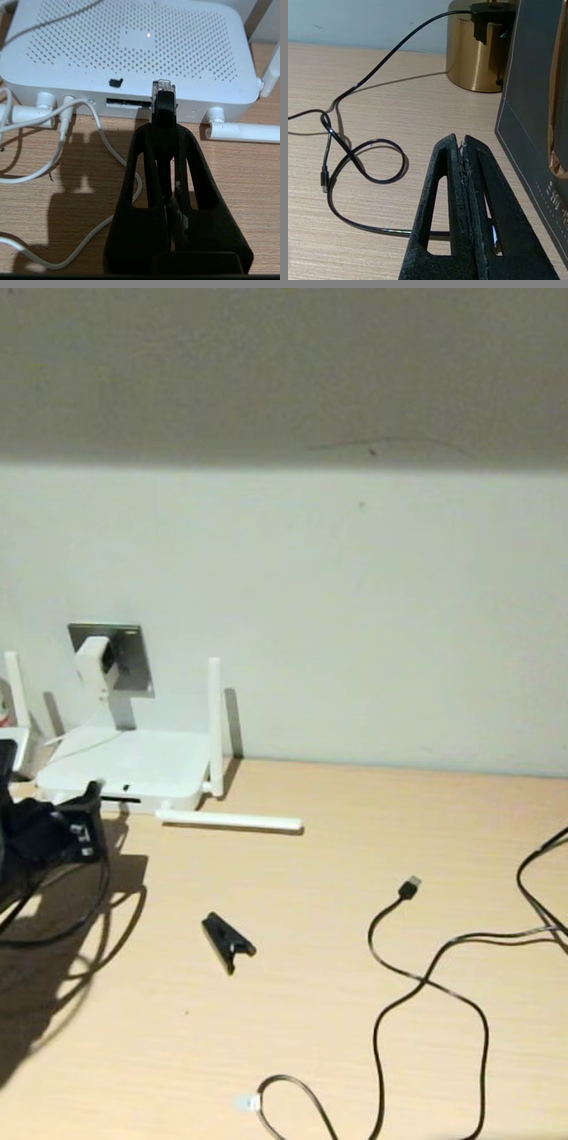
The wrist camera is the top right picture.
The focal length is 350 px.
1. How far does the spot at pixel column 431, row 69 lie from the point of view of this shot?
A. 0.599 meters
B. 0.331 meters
A
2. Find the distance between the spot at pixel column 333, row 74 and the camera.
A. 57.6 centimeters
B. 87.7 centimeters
A
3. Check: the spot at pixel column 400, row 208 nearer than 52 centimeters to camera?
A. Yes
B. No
A
